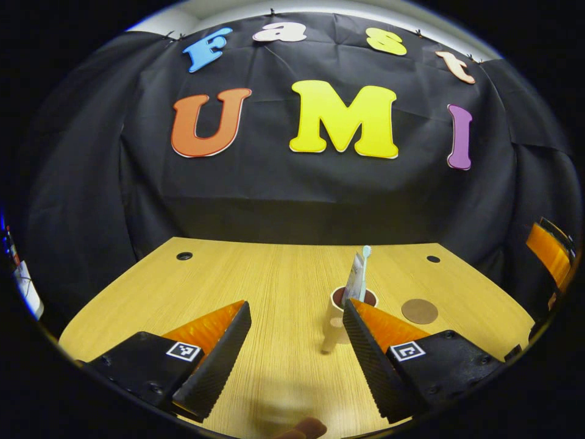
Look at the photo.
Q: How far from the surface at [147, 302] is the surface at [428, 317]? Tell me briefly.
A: About 582 millimetres, straight-line.
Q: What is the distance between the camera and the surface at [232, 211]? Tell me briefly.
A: 601 millimetres, roughly.
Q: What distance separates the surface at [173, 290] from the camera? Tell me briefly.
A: Somewhere near 350 millimetres.
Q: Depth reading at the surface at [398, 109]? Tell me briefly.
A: 487 millimetres or so.
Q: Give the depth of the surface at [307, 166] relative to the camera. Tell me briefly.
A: 550 millimetres from the camera.
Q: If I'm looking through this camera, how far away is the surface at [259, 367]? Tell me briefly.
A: Depth: 195 millimetres.
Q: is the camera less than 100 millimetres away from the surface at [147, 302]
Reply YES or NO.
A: NO
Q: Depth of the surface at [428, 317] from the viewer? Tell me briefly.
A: Around 273 millimetres.
